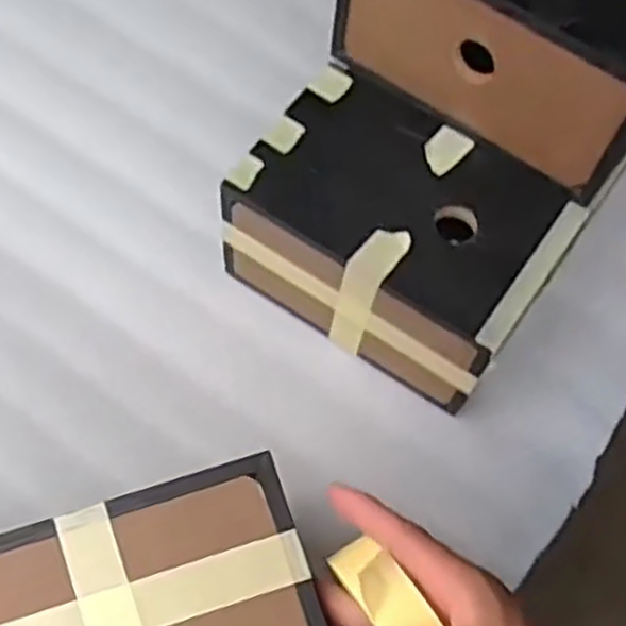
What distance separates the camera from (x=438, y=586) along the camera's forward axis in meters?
0.369

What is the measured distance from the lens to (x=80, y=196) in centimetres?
69.0

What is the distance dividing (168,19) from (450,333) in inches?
16.68

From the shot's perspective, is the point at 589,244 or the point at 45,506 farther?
the point at 589,244

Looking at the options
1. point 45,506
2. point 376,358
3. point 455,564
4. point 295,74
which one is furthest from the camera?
point 295,74

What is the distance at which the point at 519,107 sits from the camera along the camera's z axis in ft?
1.842

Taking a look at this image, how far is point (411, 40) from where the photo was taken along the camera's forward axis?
22.77 inches

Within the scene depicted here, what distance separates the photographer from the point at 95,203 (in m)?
0.686

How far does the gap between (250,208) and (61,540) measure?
10.80 inches

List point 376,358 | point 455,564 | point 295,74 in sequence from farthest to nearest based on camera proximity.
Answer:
point 295,74, point 376,358, point 455,564

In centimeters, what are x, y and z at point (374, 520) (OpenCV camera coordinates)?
(3.0, 10.1, 40.0)

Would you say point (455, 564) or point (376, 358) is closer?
point (455, 564)

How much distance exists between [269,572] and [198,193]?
375mm

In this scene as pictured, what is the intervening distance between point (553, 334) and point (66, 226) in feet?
1.270

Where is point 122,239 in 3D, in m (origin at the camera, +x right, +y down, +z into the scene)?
(-0.152, -0.057, 0.673)

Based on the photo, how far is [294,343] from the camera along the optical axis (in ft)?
2.081

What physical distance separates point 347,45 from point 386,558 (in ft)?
1.240

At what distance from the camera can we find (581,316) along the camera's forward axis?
0.649 m

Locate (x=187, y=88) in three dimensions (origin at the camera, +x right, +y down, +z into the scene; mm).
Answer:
(-108, -189, 746)

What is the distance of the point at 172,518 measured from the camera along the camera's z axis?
400mm

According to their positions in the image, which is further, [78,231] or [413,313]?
[78,231]

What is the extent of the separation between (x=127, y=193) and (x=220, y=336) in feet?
0.492

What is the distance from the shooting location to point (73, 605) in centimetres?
37.8
